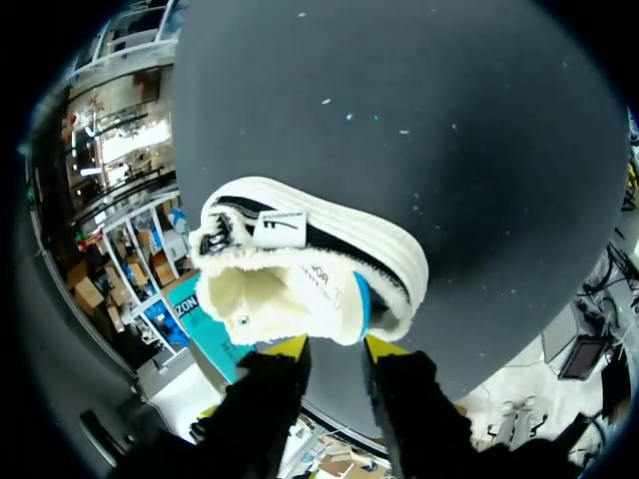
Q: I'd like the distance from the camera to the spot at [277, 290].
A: 6.7 inches
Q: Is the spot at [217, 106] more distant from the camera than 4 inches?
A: yes
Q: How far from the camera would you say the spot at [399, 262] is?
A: 4.7 inches
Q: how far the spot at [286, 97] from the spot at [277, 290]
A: 6.5 inches
